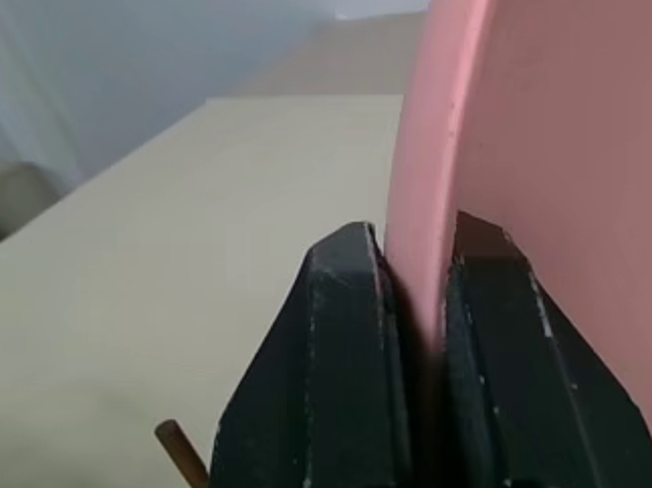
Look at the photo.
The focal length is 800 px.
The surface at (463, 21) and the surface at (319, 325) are 0.032 m apart.
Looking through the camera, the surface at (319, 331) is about 0.069 m away.
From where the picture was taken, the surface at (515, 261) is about 0.076 m away.
